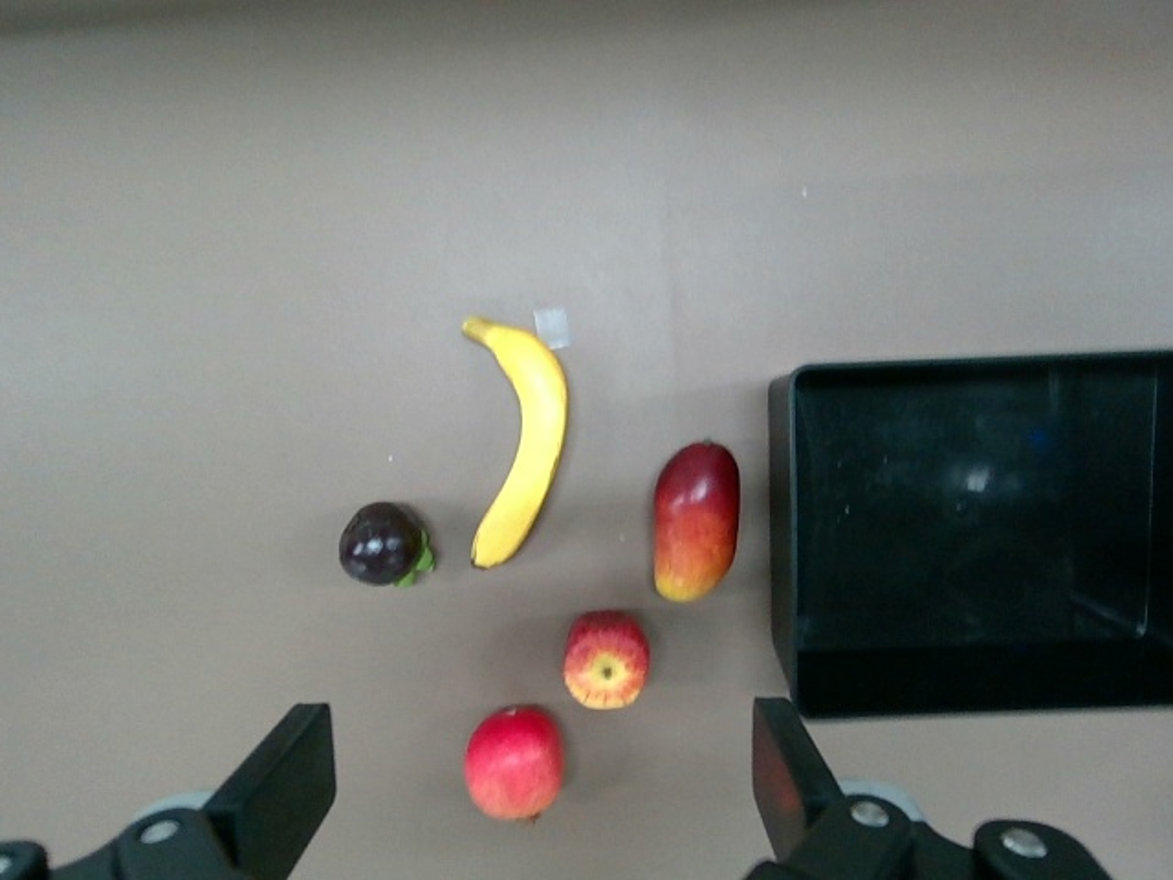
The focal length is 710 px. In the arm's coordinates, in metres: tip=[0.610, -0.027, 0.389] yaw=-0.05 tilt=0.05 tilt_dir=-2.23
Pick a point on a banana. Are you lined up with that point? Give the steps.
Banana: pixel (526, 440)
Spot straight below the gripper: (593, 463)
Offset right in the picture ≈ -0.047 m
Offset up in the picture ≈ 0.022 m
Picture right, in the arm's axes = (cos(yaw), sin(yaw)) = (cos(-0.05), sin(-0.05)) = (0.999, -0.050)
Picture up, in the arm's axes = (-sin(yaw), cos(yaw)) = (0.050, 0.999)
Move = offset right * picture right + offset up * picture up = -0.047 * (0.999, -0.050) + 0.022 * (0.050, 0.999) = (-0.046, 0.024) m
Target = tip + move = (0.610, -0.027) + (-0.046, 0.024) = (0.564, -0.003) m
Length of the move = sqrt((-0.046)^2 + 0.024^2) = 0.052 m
Lined up (within 0.02 m)? 0.052 >= 0.02, so no
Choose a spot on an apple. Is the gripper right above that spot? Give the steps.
Apple: pixel (605, 660)
Spot straight below the gripper: (593, 463)
Offset right in the picture ≈ 0.009 m
Offset up in the picture ≈ -0.136 m
Picture right, in the arm's axes = (cos(yaw), sin(yaw)) = (cos(-0.05), sin(-0.05)) = (0.999, -0.050)
Picture up, in the arm's axes = (-sin(yaw), cos(yaw)) = (0.050, 0.999)
Move = offset right * picture right + offset up * picture up = 0.009 * (0.999, -0.050) + (-0.136) * (0.050, 0.999) = (0.002, -0.136) m
Target = tip + move = (0.610, -0.027) + (0.002, -0.136) = (0.612, -0.163) m
Length of the move = sqrt(0.002^2 + (-0.136)^2) = 0.136 m
Lined up (within 0.02 m)? 0.136 >= 0.02, so no
